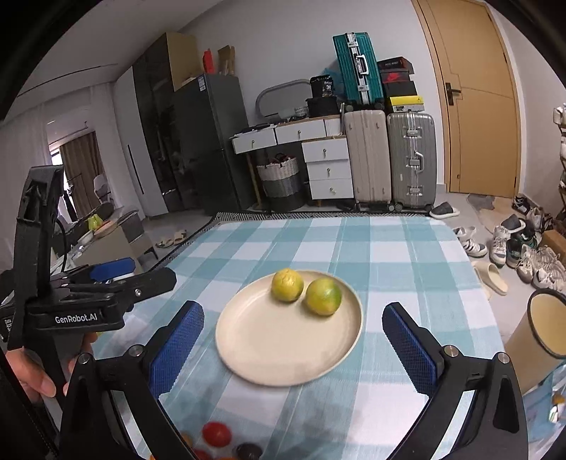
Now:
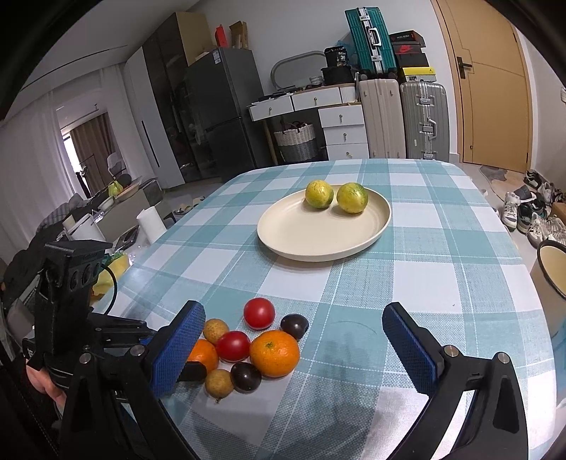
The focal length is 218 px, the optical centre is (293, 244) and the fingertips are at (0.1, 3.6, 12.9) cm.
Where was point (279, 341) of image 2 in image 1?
out of view
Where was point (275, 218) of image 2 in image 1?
[236, 316]
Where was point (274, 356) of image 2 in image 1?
out of view
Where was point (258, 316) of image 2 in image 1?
[216, 438]
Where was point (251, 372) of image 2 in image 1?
out of view
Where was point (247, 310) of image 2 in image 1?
[206, 430]
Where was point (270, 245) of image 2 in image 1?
[227, 359]
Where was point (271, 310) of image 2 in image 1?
[228, 433]
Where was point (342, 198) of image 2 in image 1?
[312, 299]
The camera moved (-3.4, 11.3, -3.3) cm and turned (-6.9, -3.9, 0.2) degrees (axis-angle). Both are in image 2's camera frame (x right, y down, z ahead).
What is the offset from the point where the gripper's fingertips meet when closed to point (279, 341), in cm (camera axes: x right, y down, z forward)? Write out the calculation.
Same point in image 1: out of view, so can't triangulate
Estimated depth ≈ 16.5 cm
Right of the camera ≈ -1.1 cm
Down from the camera ≈ 7.9 cm
From the fingertips = (right, down, depth) - fingertips = (-1.1, 7.9, 16.5) - (0.1, 3.6, 12.9) = (-1.2, 4.3, 3.6) cm
Between the fingers? no
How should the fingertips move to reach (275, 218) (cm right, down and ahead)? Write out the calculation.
Same point in image 1: (236, 316)
Lens distortion: small
Corrected for the turn = (236, 316) rotated by (6.9, 3.9, -0.2) degrees = (253, 287)
Disparity in y = 287 - 218 = 69 px
Pixels from centre = 287 - 244 = 43 px
Depth = (focal length * move down - pixels from centre * move ahead) / disparity = (218 * 11.3 - 43 * (-3.3)) / 69 = (2463.4 - (-141.9)) / 69 = 2605.3 / 69 = 37.8 cm
Right of the camera ≈ -3.1 cm
Down from the camera ≈ -4.7 cm
From the fingertips = (right, down, depth) - fingertips = (-3.1, -4.7, 37.8) - (0.1, 3.6, 12.9) = (-3.2, -8.3, 24.9) cm
Between the fingers? no
